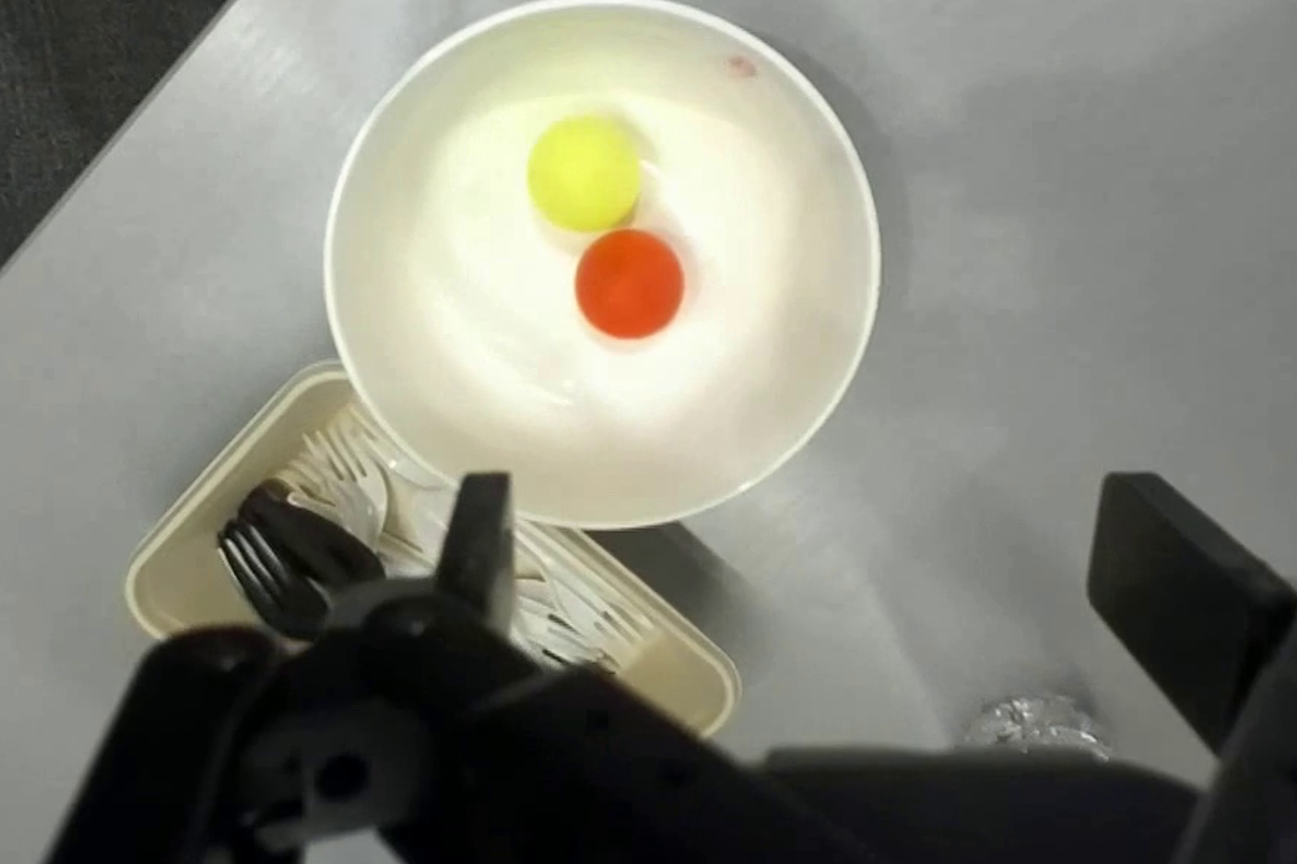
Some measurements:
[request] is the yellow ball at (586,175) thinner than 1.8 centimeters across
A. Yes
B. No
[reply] B. No
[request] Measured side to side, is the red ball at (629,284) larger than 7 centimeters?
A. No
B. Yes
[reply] A. No
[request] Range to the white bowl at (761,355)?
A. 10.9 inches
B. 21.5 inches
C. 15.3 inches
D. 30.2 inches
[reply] C. 15.3 inches
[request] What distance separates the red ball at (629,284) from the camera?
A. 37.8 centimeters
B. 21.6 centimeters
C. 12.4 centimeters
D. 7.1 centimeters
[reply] A. 37.8 centimeters
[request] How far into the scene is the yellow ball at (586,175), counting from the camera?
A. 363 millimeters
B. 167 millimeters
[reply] A. 363 millimeters
